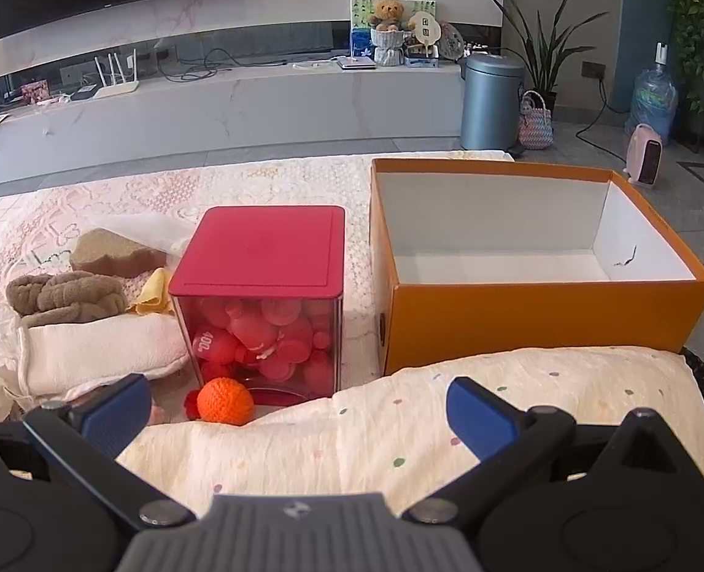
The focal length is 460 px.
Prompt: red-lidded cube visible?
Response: yes

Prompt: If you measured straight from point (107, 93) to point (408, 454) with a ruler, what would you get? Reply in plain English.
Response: Looks like 1956 mm.

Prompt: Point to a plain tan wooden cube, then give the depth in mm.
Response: I don't see any plain tan wooden cube in this image.

